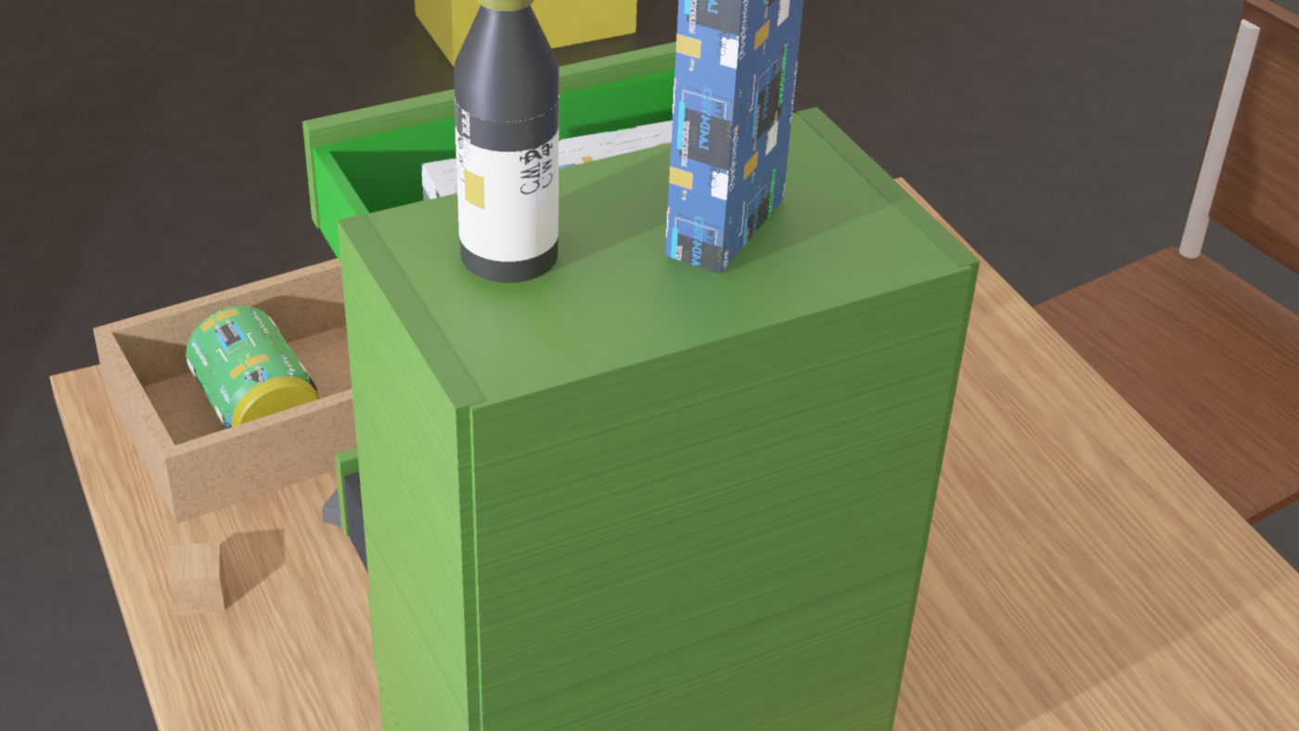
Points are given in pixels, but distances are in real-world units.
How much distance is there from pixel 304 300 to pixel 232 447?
234 mm

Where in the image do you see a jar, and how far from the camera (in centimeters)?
(247, 366), 158.5 centimeters

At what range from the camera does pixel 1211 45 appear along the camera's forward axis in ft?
13.03

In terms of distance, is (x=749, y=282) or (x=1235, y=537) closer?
(x=749, y=282)

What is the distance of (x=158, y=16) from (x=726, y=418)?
125.39 inches

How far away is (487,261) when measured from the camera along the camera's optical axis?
1.00m

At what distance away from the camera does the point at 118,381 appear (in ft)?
5.26

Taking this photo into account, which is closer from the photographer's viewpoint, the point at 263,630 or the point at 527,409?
the point at 527,409

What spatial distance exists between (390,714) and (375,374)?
33.7 centimetres

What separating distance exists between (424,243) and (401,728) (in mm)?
403

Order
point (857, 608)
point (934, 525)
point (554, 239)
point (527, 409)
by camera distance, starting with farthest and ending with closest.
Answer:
1. point (934, 525)
2. point (857, 608)
3. point (554, 239)
4. point (527, 409)

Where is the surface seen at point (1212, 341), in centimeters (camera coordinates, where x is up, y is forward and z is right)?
(3.1, 238.6, 74.3)

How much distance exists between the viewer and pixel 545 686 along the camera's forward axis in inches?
42.75

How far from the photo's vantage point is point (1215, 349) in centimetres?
237.4

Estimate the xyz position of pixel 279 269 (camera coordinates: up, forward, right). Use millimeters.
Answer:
(170, 3206, -656)

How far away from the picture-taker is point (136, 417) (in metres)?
1.57

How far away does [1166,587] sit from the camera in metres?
1.54

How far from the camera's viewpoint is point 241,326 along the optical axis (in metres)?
1.63
